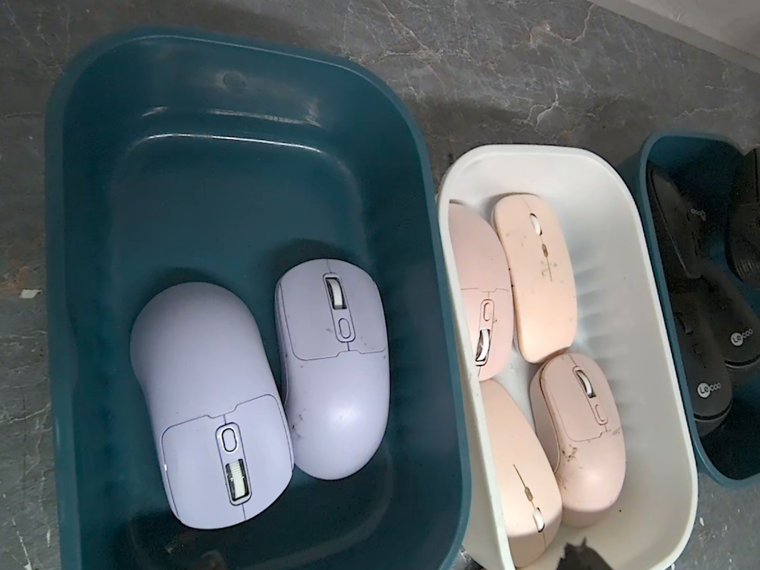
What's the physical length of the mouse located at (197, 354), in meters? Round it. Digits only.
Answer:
0.11
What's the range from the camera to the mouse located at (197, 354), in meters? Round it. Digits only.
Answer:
0.22
